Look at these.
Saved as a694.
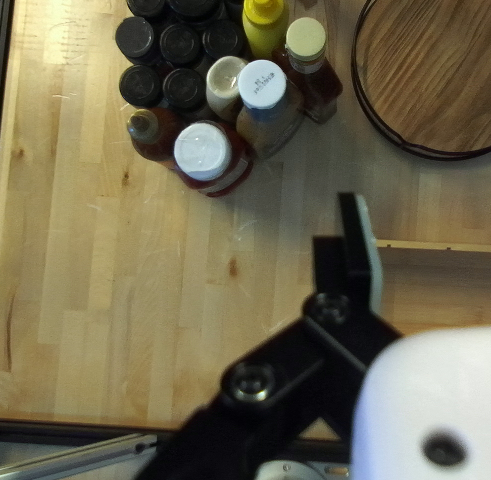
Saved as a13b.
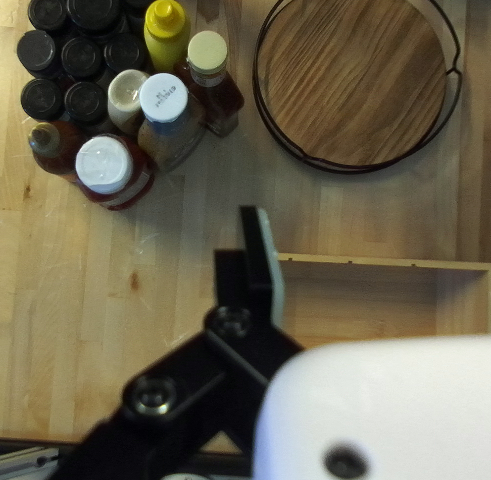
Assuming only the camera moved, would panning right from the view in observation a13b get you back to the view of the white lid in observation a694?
no
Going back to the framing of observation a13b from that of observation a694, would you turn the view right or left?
right
